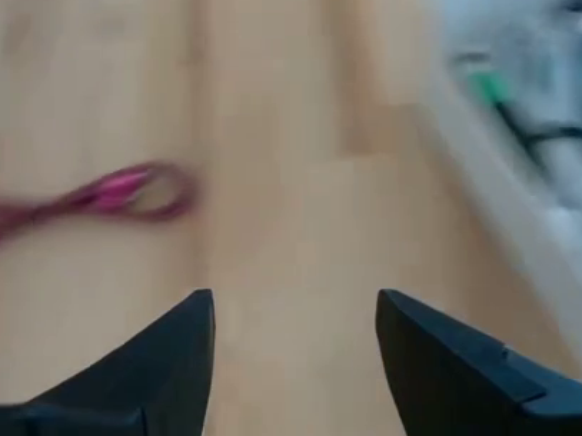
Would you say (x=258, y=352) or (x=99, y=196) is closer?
(x=258, y=352)

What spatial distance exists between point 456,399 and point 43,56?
12.22 inches

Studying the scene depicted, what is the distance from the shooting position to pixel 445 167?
22.7cm

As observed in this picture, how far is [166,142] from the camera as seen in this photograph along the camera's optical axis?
25.3 cm

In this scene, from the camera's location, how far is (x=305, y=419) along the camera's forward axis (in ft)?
0.655

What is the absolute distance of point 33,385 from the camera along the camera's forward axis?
21.9 centimetres

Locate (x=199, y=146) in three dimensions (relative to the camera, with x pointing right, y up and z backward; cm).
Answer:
(-5.0, 3.9, -24.9)

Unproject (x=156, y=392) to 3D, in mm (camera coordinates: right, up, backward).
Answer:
(-18, -23, -59)

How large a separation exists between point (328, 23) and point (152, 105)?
109mm

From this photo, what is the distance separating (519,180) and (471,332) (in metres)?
0.133

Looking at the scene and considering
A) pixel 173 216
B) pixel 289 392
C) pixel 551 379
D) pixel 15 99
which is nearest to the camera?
pixel 551 379

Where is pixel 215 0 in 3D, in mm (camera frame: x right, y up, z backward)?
(-46, 132, -280)

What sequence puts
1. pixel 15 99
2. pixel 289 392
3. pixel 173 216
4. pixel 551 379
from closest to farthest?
pixel 551 379 < pixel 289 392 < pixel 173 216 < pixel 15 99

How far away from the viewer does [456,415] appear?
7.4cm

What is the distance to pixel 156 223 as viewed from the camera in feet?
0.779

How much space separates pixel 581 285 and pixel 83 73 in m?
0.282

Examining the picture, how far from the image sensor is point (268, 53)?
0.860 ft

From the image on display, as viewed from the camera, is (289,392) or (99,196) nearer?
(289,392)

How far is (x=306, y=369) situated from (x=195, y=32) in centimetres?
20.1

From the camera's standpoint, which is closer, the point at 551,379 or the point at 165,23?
the point at 551,379

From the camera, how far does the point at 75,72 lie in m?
0.278

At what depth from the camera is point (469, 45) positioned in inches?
8.88

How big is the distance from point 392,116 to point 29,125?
21.1cm
